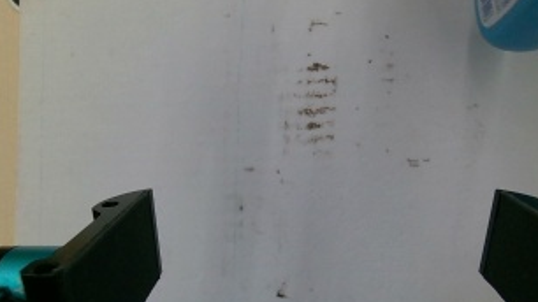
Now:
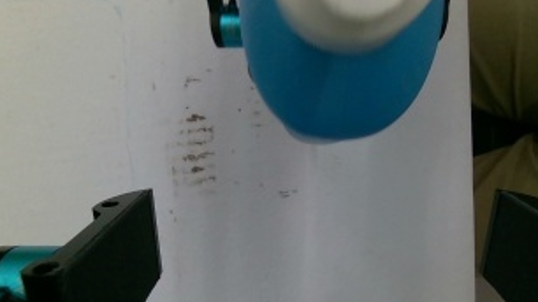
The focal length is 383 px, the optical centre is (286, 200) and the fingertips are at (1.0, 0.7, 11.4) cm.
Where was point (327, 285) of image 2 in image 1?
[455, 274]
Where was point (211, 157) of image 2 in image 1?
[332, 113]
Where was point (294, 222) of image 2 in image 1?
[422, 196]
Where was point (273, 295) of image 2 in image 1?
[387, 279]
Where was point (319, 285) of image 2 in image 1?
[444, 273]
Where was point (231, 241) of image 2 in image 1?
[344, 211]
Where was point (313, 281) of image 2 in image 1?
[438, 268]
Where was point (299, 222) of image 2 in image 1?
[428, 196]
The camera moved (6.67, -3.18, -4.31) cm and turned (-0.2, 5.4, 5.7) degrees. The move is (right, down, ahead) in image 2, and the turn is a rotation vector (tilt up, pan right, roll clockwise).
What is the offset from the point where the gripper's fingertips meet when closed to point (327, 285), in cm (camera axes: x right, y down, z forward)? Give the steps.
In image 1: (455, 274)
Lens distortion: small
Without the rotation = (455, 274) rotated by (0.2, -5.4, -5.7) degrees = (420, 255)
Parallax in x = 420 - 327 = 93 px
Pixels from centre = 420 - 286 = 134 px
Depth = (focal length · move right - pixels from centre · move ahead) / parallax = (383 · 6.67 - 134 · (-4.31)) / 93 = (2554.61 - (-577.54)) / 93 = 3132.15 / 93 = 33.7 cm
Right of the camera = (x - centre x) · depth / focal length = (327 - 286) · 33.7 / 383 = 3.6 cm
Down from the camera = (y - centre y) · depth / focal length = (285 - 200) · 33.7 / 383 = 7.5 cm
Offset = (right, down, depth) - fingertips = (3.6, 7.5, 33.7) - (1.0, 0.7, 11.4) = (2.6, 6.8, 22.3) cm
Between the fingers? no
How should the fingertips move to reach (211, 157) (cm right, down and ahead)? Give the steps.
In image 1: (332, 113)
Lens distortion: small
Without the rotation = (332, 113) rotated by (0.2, -5.4, -5.7) degrees = (287, 110)
Parallax in x = 287 - 211 = 76 px
Pixels from centre = 287 - 286 = 1 px
Depth = (focal length · move right - pixels from centre · move ahead) / parallax = (383 · 6.67 - 1 · (-4.31)) / 76 = (2554.61 - (-4.31)) / 76 = 2558.92 / 76 = 33.7 cm
Right of the camera = (x - centre x) · depth / focal length = (211 - 286) · 33.7 / 383 = -6.6 cm
Down from the camera = (y - centre y) · depth / focal length = (157 - 200) · 33.7 / 383 = -3.8 cm
Offset = (right, down, depth) - fingertips = (-6.6, -3.8, 33.7) - (1.0, 0.7, 11.4) = (-7.6, -4.5, 22.3) cm
Between the fingers? no
